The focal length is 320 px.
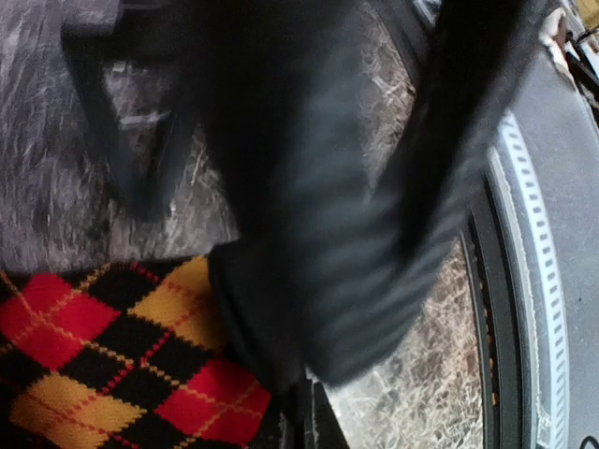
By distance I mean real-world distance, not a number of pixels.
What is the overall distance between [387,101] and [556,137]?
10.04 inches

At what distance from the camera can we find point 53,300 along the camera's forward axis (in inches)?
3.57

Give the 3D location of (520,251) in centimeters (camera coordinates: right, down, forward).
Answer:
(16.1, 1.8, 18.5)

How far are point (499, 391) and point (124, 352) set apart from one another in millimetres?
208

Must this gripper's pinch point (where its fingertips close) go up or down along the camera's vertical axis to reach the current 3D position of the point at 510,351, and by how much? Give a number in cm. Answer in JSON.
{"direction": "down", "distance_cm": 2.8}

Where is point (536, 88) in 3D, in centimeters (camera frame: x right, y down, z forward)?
(29.3, -16.4, 28.1)

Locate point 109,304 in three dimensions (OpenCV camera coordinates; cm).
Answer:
(-6.4, 2.8, 9.8)

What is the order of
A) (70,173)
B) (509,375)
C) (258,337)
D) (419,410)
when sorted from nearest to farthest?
(258,337) → (70,173) → (419,410) → (509,375)

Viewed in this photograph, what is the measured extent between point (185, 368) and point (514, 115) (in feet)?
1.020

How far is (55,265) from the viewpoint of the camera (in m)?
0.098

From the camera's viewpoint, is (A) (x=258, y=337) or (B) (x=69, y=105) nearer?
(A) (x=258, y=337)

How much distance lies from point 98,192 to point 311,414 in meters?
0.109

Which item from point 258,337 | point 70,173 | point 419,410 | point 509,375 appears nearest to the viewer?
point 258,337

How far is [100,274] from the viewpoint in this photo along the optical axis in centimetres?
10.0

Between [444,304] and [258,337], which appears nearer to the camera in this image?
[258,337]

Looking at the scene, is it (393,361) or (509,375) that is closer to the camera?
(393,361)

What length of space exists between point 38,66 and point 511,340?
31.4 cm

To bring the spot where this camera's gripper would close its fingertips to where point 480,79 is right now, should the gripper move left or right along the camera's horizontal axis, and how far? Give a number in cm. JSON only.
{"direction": "right", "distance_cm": 2.1}

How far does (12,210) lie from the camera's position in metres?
0.095

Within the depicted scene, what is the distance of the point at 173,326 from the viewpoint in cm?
10.3

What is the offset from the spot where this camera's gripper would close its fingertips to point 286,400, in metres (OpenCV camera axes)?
(-0.004, -0.007, -0.015)

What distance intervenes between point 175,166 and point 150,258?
36 mm

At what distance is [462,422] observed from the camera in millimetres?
140

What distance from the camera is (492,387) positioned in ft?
0.513

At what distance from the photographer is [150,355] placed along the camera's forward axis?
0.098 m

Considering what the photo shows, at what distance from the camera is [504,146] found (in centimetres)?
20.8

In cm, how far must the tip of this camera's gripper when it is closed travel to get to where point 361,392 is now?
4.8
